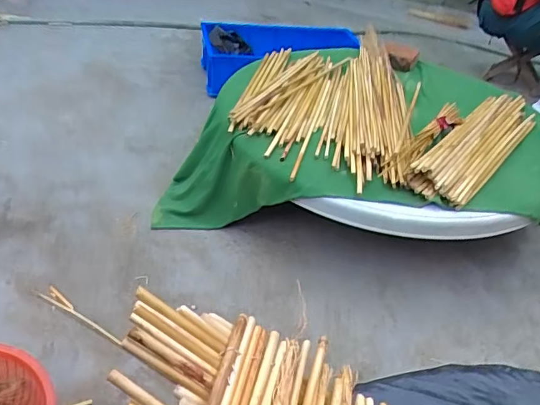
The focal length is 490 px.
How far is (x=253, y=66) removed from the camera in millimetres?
1547

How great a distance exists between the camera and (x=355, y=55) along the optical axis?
5.294 ft

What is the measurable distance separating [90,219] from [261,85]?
0.598 meters

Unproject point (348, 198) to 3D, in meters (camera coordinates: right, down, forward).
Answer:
(0.165, -0.009, 1.038)

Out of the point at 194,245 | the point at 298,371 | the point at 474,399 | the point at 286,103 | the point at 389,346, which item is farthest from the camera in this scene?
the point at 286,103

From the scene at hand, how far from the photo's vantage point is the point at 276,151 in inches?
45.78

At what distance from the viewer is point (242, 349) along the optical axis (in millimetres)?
391

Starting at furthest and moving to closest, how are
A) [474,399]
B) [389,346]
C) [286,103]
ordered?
[286,103]
[389,346]
[474,399]

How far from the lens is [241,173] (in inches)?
45.67

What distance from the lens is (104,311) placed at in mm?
926

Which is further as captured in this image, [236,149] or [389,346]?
[236,149]

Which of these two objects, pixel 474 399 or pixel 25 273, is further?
pixel 25 273

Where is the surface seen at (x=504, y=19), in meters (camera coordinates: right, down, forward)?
(1.074, -0.843, 2.287)

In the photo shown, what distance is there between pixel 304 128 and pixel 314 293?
421mm

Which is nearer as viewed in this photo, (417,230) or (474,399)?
(474,399)

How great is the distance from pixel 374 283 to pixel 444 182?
0.272 metres

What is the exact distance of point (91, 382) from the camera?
0.837 metres

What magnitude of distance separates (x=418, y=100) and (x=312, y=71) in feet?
1.091

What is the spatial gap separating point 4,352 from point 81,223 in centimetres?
45.9

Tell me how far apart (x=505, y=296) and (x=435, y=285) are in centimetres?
16.8

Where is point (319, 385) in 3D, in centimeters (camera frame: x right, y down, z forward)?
(4.0, 14.9, 40.0)

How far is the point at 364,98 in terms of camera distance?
1.387 metres

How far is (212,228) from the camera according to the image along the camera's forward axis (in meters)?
1.205
